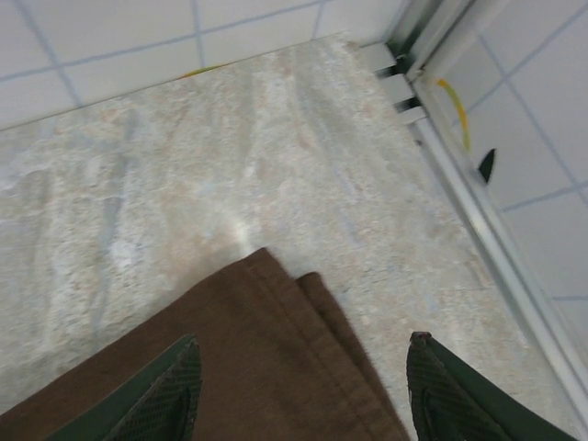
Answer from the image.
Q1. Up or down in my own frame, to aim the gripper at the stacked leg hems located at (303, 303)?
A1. down

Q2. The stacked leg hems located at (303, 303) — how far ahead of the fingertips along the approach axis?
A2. about 84 mm

